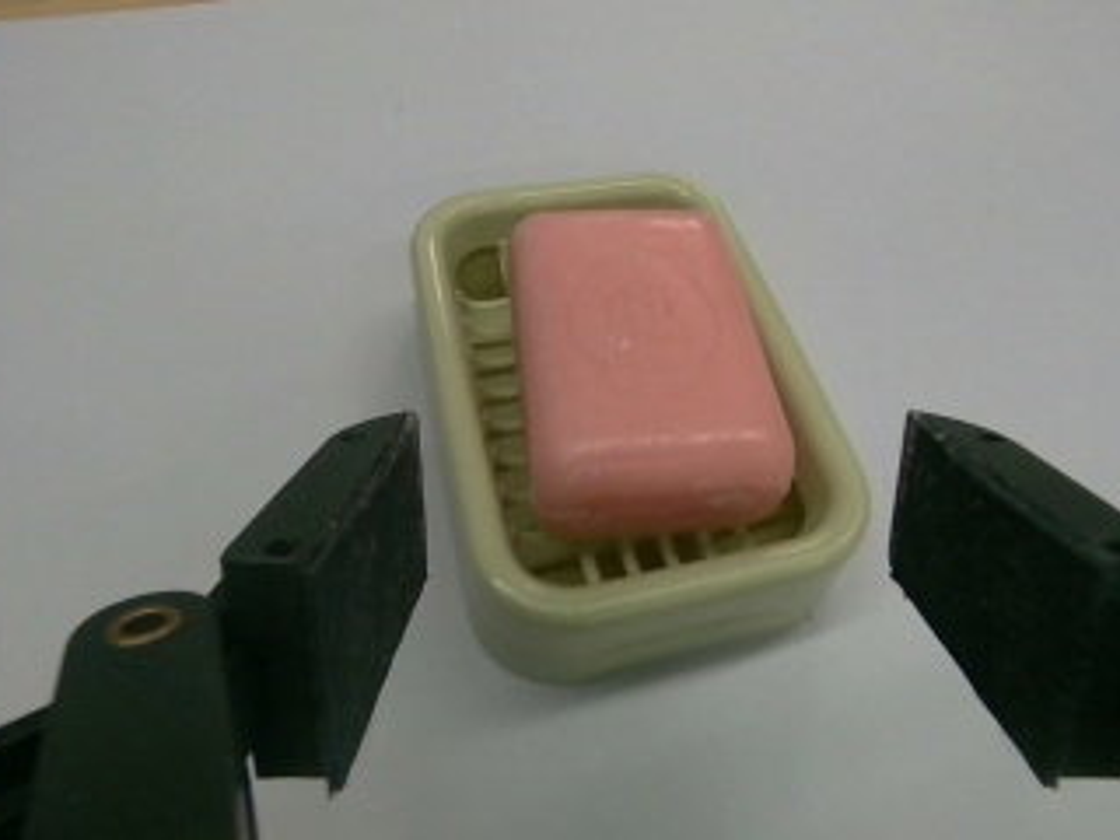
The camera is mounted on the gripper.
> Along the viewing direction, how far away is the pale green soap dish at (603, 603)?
About 14.0 centimetres
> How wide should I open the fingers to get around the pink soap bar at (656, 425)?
About 5.3 centimetres
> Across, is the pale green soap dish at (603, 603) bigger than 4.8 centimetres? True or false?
True
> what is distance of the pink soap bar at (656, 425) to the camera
About 15.3 centimetres
